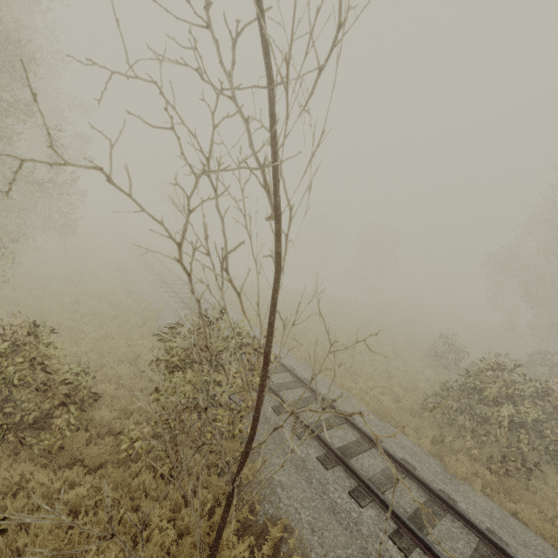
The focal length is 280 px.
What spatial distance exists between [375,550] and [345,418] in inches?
144

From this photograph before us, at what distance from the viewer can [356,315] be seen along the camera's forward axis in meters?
25.4

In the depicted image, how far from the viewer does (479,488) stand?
7.69 metres

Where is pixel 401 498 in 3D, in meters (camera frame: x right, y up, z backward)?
(2.88, -5.15, -6.55)

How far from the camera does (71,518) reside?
4848 mm

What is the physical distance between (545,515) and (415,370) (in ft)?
28.0

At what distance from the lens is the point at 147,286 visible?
1836 centimetres

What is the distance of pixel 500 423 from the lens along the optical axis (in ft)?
28.7

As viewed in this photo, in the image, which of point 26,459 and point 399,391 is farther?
point 399,391

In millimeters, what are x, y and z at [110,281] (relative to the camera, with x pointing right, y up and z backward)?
(-10677, -138, -17656)

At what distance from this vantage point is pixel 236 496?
6.19 meters

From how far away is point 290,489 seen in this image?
6234 millimetres

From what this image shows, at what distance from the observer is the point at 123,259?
24.4 meters

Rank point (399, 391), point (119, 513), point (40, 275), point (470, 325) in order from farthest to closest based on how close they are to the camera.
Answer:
point (470, 325)
point (40, 275)
point (399, 391)
point (119, 513)

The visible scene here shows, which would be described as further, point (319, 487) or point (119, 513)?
point (319, 487)

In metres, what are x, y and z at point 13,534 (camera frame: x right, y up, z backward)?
(-4.17, -4.02, -4.39)

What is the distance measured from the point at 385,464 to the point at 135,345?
9.66m

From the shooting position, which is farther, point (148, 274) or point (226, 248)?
point (148, 274)

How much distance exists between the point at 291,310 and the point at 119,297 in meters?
12.2

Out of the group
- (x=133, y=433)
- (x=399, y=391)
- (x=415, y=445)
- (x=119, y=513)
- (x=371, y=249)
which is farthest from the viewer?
(x=371, y=249)

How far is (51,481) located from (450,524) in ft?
27.0

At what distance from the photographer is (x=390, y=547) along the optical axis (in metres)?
5.36
